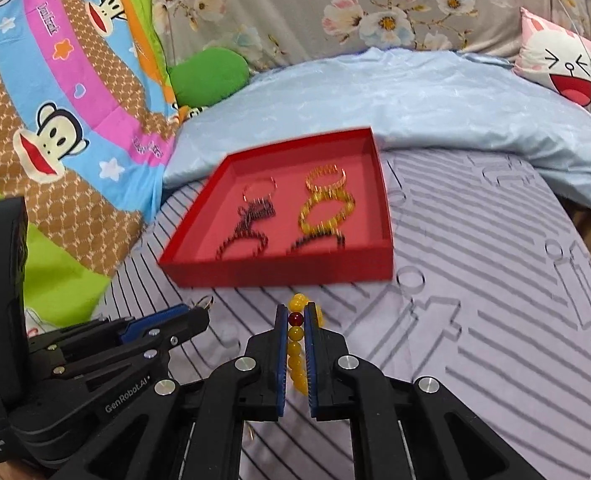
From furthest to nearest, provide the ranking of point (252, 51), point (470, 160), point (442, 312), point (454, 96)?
1. point (252, 51)
2. point (454, 96)
3. point (470, 160)
4. point (442, 312)

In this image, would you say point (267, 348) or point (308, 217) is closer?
point (267, 348)

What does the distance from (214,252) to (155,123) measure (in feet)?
1.811

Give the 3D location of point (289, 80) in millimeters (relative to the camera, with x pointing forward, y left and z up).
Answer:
(808, 22, 574)

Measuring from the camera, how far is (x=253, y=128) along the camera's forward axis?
0.511m

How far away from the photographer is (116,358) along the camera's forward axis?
0.089m

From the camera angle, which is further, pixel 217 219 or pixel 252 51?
pixel 252 51

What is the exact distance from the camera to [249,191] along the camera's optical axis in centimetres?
39.7

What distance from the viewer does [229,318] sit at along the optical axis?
0.791ft

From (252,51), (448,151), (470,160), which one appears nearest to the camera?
(470,160)

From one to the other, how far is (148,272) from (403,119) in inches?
18.16

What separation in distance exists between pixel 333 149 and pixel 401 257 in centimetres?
22.0

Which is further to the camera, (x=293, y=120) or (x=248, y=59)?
(x=248, y=59)

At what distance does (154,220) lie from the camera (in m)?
0.438

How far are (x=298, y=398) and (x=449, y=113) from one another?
1.554 feet

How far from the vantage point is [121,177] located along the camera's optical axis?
467 mm

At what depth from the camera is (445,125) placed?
0.332m

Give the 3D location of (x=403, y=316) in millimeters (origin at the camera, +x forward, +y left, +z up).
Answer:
(192, -88, -62)

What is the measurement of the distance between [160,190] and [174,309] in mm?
404

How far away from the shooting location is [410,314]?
191 mm

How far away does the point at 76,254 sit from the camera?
1.178 ft

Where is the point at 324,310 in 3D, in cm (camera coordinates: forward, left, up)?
(21.9, -2.5, -6.1)

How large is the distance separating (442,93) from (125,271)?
0.707m
